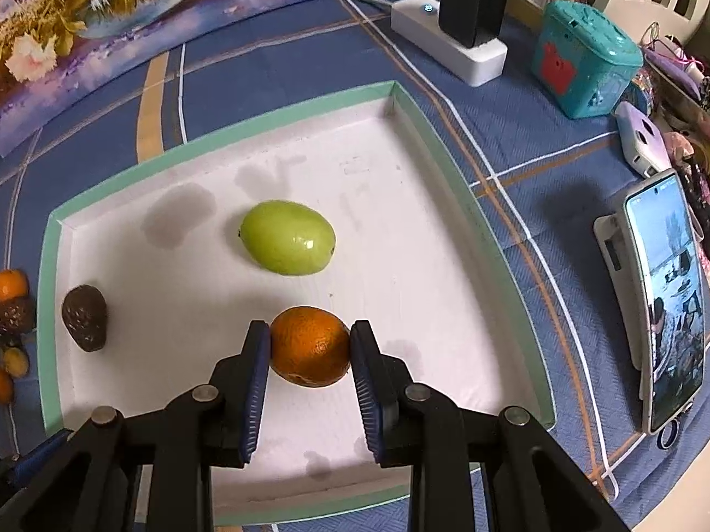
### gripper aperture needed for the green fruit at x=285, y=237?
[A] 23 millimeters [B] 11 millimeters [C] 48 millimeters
C

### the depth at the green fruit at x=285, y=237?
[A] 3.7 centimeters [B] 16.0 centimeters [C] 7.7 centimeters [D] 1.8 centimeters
B

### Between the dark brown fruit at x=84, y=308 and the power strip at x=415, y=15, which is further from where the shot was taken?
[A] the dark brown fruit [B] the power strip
B

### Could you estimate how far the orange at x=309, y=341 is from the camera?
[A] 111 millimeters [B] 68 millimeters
A

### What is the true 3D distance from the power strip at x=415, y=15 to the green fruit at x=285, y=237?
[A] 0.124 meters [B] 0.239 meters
B

